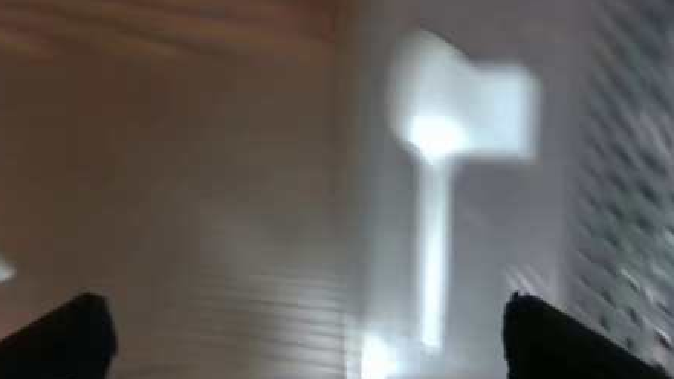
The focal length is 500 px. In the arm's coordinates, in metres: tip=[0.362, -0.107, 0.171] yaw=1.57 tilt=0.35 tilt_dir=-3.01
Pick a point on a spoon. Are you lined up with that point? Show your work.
Spoon: pixel (462, 106)
Where the gripper would land: (315, 173)
Offset right in the image ≈ 0.078 m
Offset up in the image ≈ 0.038 m
Image right, in the arm's axes = (cos(yaw), sin(yaw)) = (cos(1.57), sin(1.57)) = (0.001, 1.000)
Image up, in the arm's axes = (-sin(yaw), cos(yaw)) = (-1.000, 0.001)
Move = offset right * image right + offset up * image up = 0.078 * (0.001, 1.000) + 0.038 * (-1.000, 0.001) = (-0.038, 0.078) m
Target = tip + move = (0.362, -0.107) + (-0.038, 0.078) = (0.324, -0.029) m
Length of the move = sqrt((-0.038)^2 + 0.078^2) = 0.087 m
Lined up (within 0.02 m)? 0.087 >= 0.02, so no
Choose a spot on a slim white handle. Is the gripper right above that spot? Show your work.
Slim white handle: pixel (431, 255)
Where the gripper would land: (315, 173)
Offset right in the image ≈ 0.065 m
Offset up in the image ≈ -0.045 m
Image right, in the arm's axes = (cos(yaw), sin(yaw)) = (cos(1.57), sin(1.57)) = (0.001, 1.000)
Image up, in the arm's axes = (-sin(yaw), cos(yaw)) = (-1.000, 0.001)
Move = offset right * image right + offset up * image up = 0.065 * (0.001, 1.000) + (-0.045) * (-1.000, 0.001) = (0.045, 0.065) m
Target = tip + move = (0.362, -0.107) + (0.045, 0.065) = (0.407, -0.042) m
Length of the move = sqrt(0.045^2 + 0.065^2) = 0.079 m
Lined up (within 0.02 m)? 0.079 >= 0.02, so no
